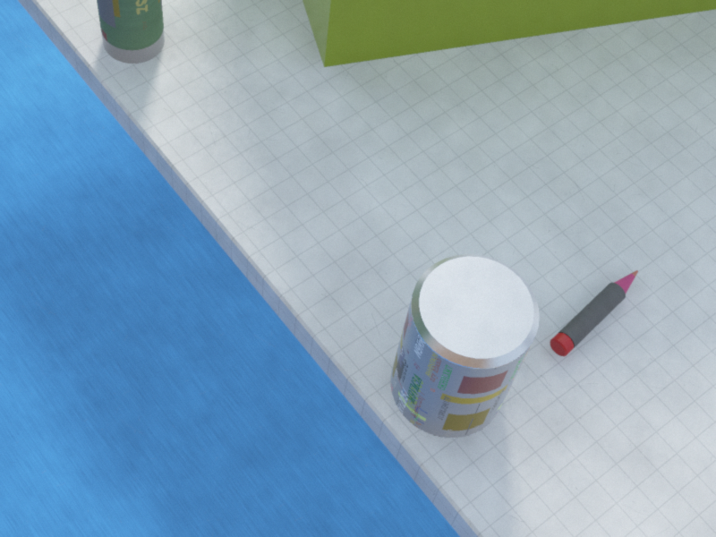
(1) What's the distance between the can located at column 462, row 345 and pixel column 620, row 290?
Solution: About 187 mm
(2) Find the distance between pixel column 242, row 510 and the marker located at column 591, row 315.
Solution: About 678 mm
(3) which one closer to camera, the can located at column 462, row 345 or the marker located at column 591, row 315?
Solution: The can
